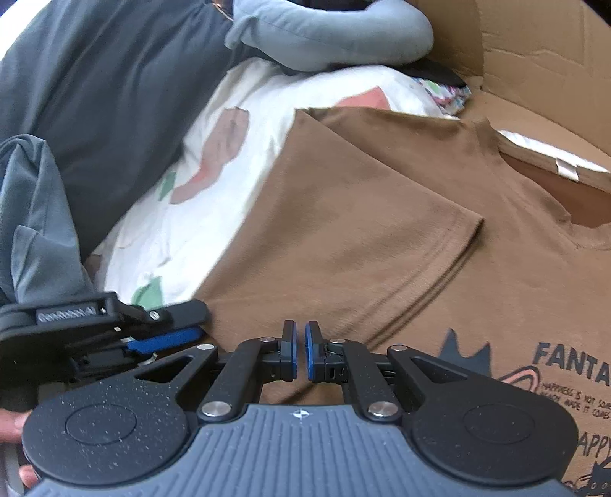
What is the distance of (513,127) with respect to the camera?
10.95 inches

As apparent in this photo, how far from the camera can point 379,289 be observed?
0.190 metres

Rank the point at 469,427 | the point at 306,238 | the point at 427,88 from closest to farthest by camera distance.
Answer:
the point at 469,427 < the point at 306,238 < the point at 427,88

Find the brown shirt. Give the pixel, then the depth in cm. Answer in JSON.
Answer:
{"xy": [382, 237], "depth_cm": 20.8}

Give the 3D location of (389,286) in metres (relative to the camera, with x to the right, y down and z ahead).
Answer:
(0.060, 0.017, 0.189)

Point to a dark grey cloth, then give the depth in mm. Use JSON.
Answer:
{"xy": [95, 77], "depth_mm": 263}

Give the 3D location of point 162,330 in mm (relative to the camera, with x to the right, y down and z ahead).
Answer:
(-95, 47, 176)

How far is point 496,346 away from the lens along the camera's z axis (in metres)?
0.142

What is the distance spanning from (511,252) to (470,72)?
401mm

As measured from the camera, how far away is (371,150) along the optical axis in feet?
0.770

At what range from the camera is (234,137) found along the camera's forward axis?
31.8cm

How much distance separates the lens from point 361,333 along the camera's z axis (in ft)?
0.585

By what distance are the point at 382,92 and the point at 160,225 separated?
11.46 inches

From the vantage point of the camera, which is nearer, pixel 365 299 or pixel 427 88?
pixel 365 299

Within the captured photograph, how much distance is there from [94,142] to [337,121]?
334mm

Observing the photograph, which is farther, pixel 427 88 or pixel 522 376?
pixel 427 88

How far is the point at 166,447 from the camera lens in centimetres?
4.1

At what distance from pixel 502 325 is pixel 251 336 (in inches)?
6.83

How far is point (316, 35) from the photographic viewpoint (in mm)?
249
